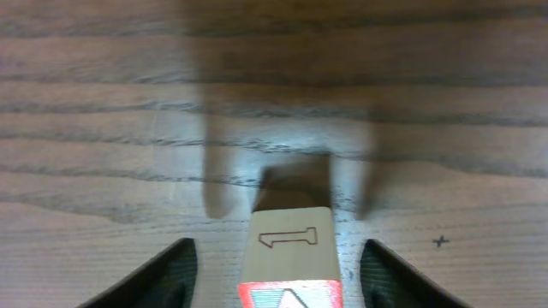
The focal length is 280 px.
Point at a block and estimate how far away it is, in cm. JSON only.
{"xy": [289, 278], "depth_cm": 7.7}
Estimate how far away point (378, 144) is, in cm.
8.7
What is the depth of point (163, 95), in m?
0.084
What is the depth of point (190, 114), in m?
0.086
